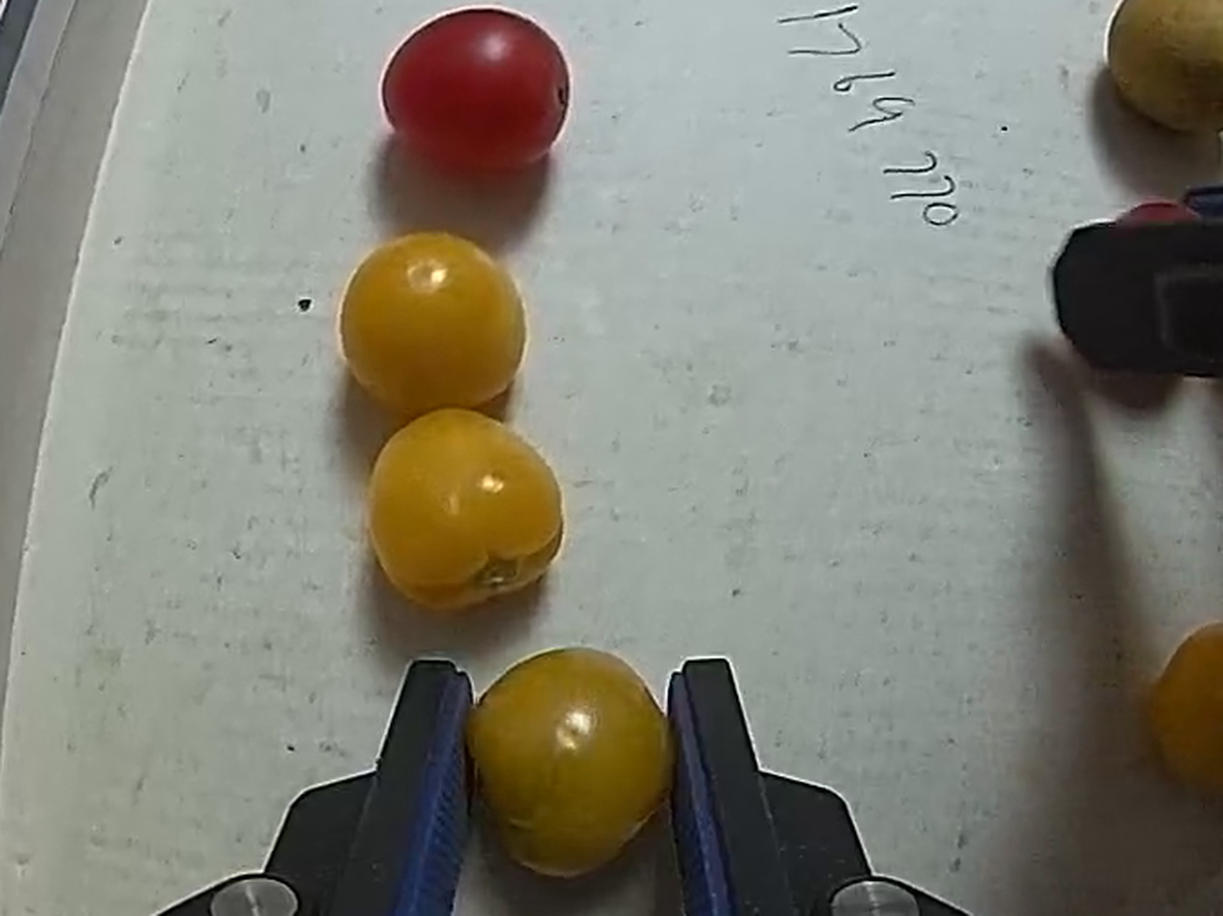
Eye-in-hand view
Would a finger opening of 10 millimetres be wide enough for the red tomato near (476,87)? Return a boolean. -> False
Answer down or up: on screen, which way is the red tomato near (476,87) from the yellow tomato near (568,757)? -> Up.
